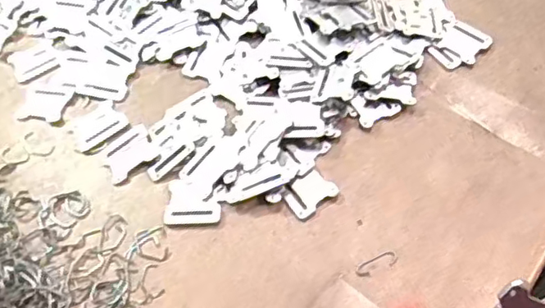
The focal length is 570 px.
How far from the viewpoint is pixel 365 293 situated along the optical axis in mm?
469

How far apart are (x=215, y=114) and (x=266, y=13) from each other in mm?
133

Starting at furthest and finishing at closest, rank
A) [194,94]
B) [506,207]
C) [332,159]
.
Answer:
[194,94]
[332,159]
[506,207]

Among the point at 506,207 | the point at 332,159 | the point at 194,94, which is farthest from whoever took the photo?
the point at 194,94

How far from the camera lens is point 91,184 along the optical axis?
56.5cm

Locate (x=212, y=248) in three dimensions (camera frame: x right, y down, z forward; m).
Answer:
(-0.052, 0.084, 0.511)

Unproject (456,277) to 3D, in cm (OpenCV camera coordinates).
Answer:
(15.5, 10.4, 46.5)

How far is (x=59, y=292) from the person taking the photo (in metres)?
0.504

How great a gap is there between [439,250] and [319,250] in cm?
10.5

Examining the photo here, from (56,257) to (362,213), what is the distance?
27.4cm

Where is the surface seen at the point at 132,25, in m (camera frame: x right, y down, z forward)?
(-0.152, -0.142, 0.650)

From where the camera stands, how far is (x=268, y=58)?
0.593 metres

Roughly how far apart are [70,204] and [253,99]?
19.9 cm

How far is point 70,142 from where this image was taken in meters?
0.594

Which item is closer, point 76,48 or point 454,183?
point 454,183

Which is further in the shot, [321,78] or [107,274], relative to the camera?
[321,78]

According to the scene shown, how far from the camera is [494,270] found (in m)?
0.463

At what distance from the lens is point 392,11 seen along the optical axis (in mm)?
608

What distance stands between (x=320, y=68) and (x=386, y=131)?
0.094 m

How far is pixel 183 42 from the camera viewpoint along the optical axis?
0.628 meters

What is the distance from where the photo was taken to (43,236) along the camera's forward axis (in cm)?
53.9

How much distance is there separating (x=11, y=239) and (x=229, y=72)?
256mm

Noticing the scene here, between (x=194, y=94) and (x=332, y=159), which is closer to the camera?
(x=332, y=159)
